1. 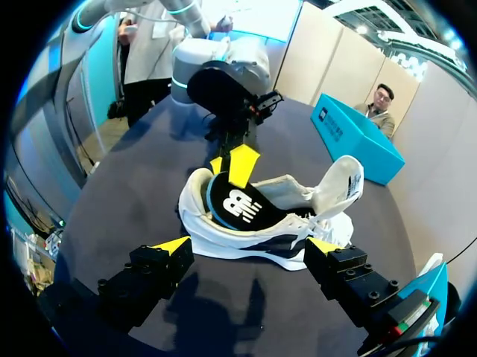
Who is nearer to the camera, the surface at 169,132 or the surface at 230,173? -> the surface at 230,173
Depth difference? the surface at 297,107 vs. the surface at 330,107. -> 8.9 in
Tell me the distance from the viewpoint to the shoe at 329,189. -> 7.0 in
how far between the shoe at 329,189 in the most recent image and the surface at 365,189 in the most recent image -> 14.4 in
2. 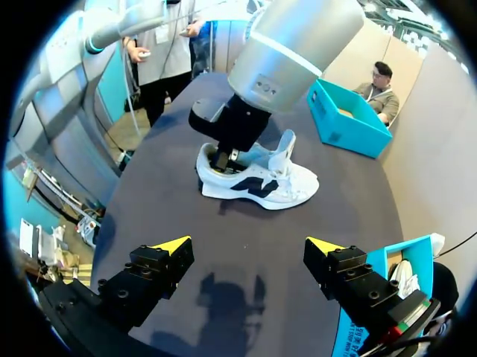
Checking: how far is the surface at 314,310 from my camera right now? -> 9.4 in
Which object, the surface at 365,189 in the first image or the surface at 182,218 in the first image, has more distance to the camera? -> the surface at 365,189 in the first image
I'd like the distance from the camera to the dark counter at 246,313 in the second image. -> 9.2 in
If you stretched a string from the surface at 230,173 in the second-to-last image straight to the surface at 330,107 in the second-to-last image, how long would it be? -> 21.3 in
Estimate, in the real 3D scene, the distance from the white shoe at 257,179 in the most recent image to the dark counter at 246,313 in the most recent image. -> 11.1 in
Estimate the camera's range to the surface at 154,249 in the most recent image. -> 3.0 in
